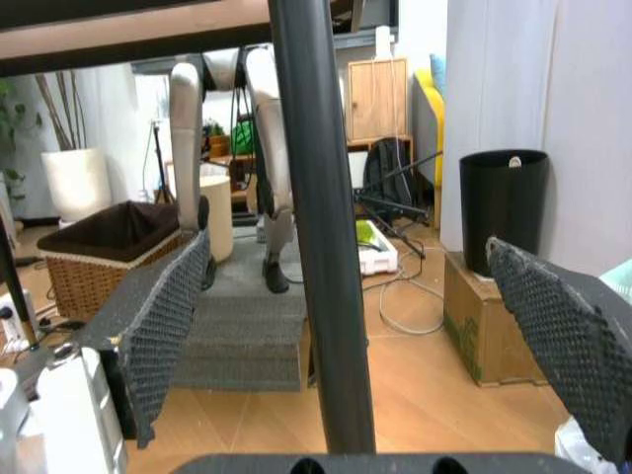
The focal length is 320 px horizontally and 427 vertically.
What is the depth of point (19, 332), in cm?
119.6
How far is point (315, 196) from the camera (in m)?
0.258
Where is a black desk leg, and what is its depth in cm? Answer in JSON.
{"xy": [301, 24], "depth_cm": 24.3}
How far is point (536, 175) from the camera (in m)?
0.806
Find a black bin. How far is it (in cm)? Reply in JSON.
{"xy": [501, 192], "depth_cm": 83.0}
